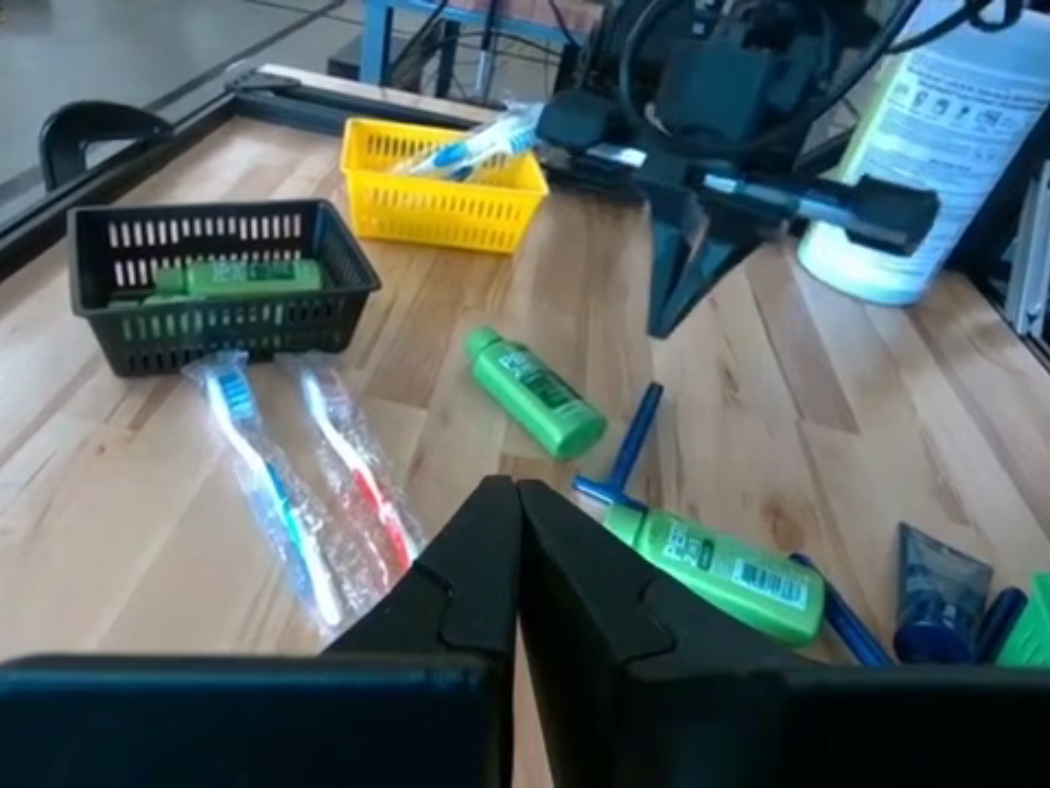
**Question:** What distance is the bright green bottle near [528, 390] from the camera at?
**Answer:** 0.392 metres

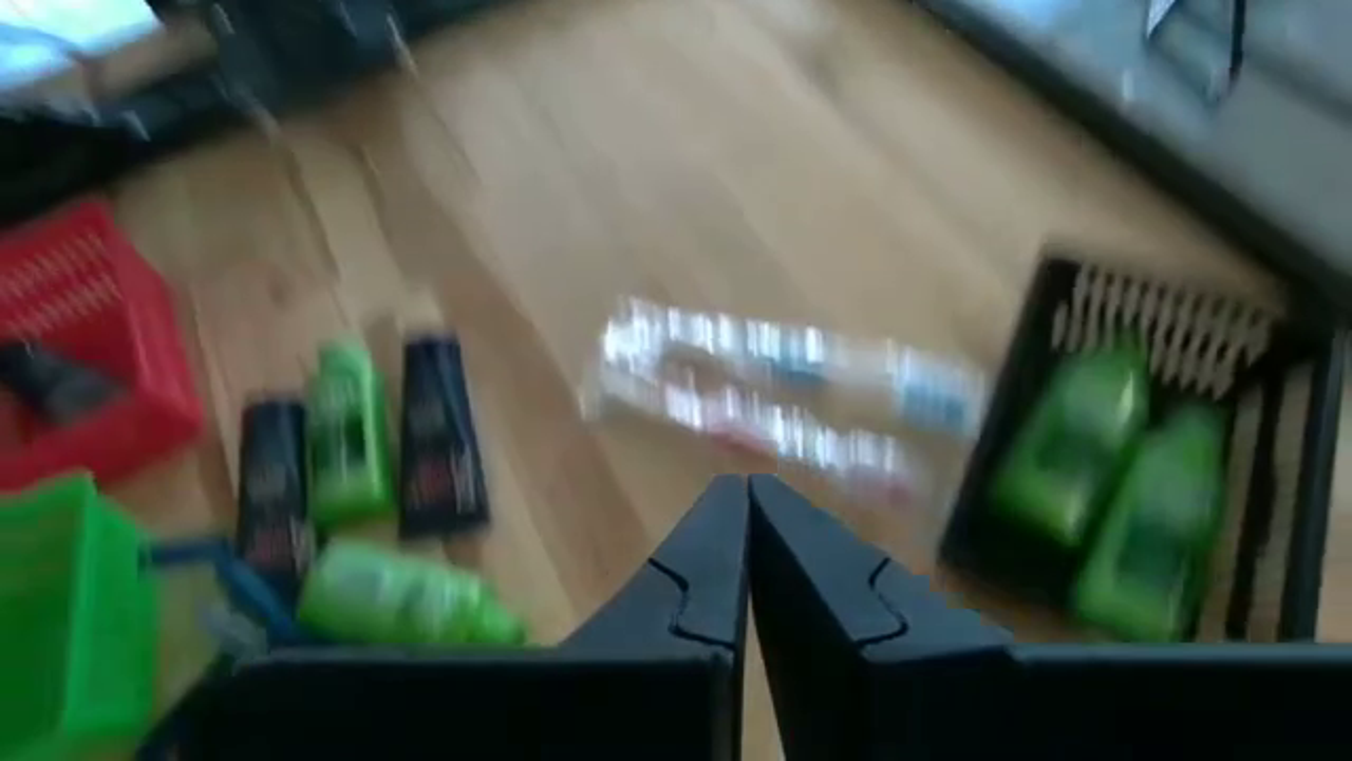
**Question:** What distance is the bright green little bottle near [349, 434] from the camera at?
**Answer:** 0.329 metres

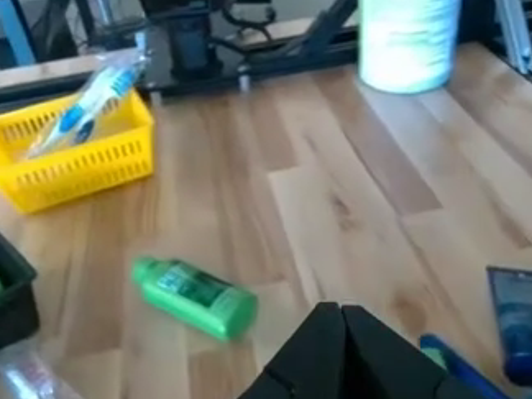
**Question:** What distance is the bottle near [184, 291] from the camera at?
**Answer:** 0.367 metres

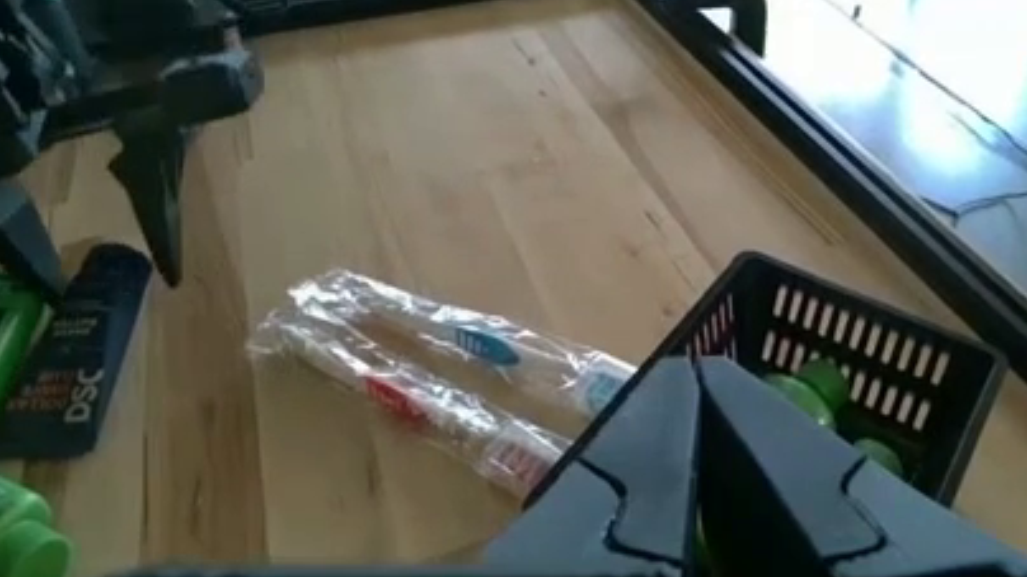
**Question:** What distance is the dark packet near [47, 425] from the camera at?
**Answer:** 0.330 metres

